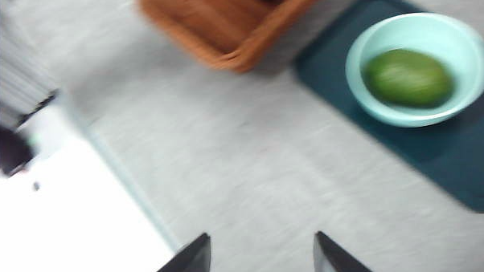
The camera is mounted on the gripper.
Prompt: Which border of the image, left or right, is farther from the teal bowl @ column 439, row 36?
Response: Left

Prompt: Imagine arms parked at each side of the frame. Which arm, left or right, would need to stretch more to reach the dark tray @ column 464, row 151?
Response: Left

